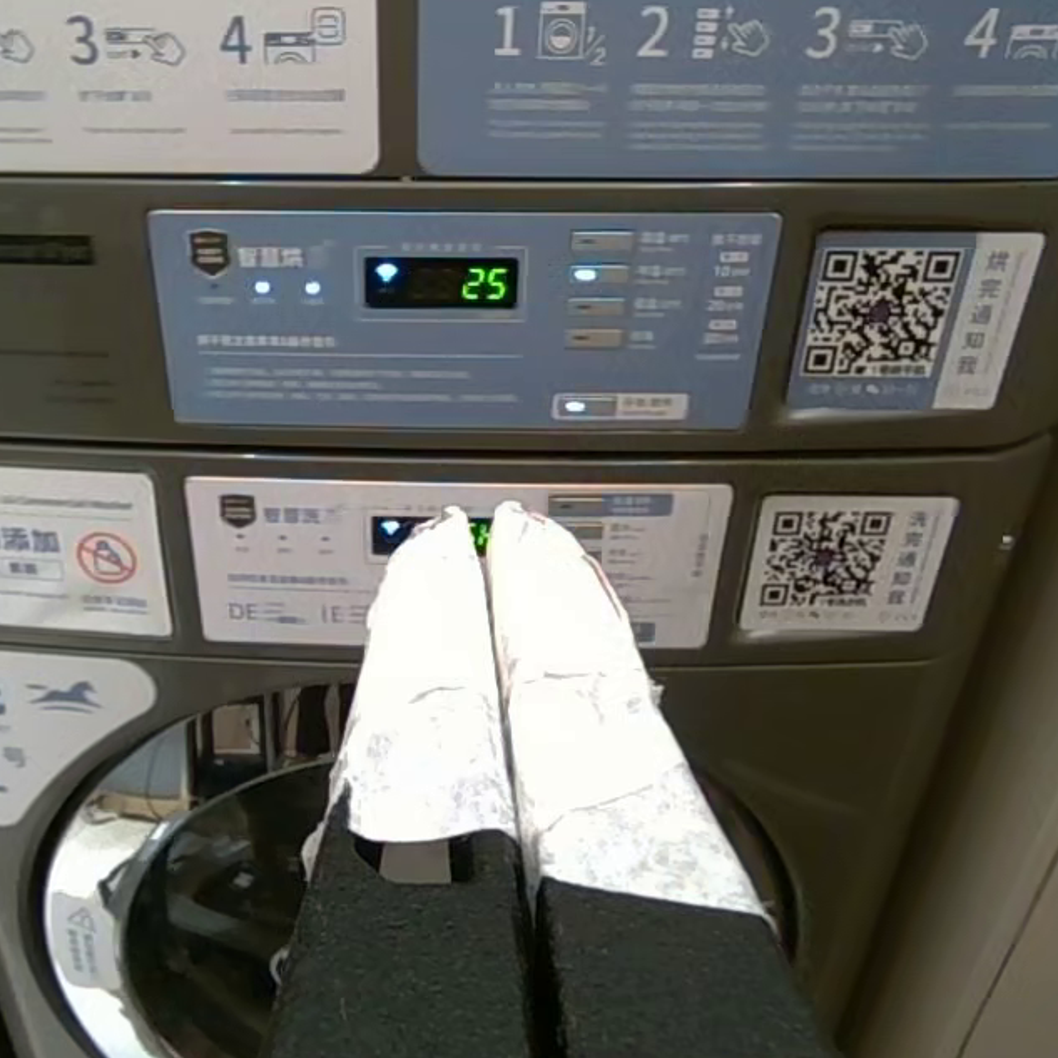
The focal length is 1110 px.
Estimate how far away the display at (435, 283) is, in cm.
50.4
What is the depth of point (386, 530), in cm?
57.7
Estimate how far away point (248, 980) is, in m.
0.815
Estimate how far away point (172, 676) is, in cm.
64.7
